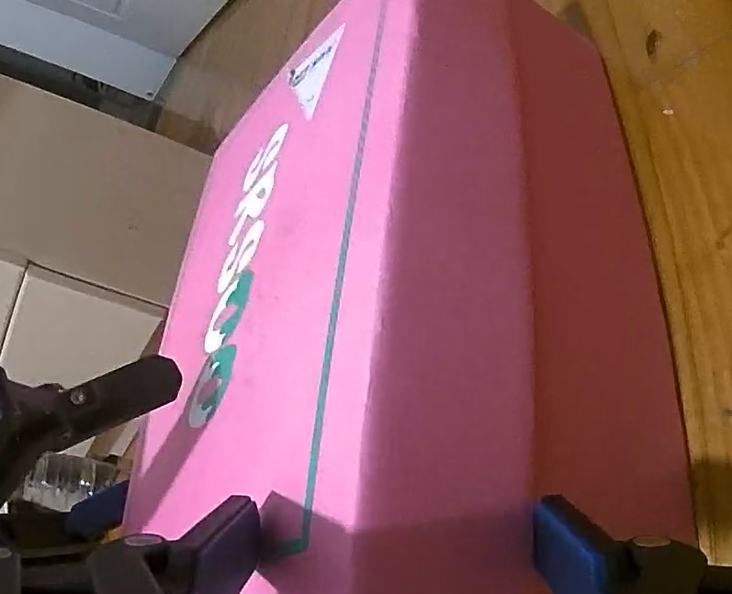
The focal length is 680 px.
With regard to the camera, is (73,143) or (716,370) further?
(73,143)

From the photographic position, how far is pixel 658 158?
269 millimetres

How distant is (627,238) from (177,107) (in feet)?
4.621

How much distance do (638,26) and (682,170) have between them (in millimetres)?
99

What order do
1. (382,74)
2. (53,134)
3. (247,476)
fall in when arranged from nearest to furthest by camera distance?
(247,476) → (382,74) → (53,134)

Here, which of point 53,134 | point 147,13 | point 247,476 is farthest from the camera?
point 147,13

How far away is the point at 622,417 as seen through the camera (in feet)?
0.595

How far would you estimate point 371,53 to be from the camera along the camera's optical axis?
21.2cm

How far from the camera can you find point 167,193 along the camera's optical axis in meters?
0.814

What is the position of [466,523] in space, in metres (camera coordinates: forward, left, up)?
(0.133, -0.020, -0.046)

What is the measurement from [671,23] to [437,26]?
0.153 m

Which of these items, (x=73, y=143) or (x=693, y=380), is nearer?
(x=693, y=380)

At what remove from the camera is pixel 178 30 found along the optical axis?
5.303 ft

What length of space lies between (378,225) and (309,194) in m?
0.047

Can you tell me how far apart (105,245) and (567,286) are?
24.10 inches

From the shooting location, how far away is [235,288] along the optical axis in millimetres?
221

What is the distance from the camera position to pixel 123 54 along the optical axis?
5.943 ft

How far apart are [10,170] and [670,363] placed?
0.697 metres

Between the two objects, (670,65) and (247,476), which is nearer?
(247,476)

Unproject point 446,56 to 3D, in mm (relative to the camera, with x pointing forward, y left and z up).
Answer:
(201, -24, 75)

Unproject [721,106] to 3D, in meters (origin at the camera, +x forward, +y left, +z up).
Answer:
(0.247, -0.145, 0.081)

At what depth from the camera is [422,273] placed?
156 mm

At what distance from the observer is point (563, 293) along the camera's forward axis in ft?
0.617
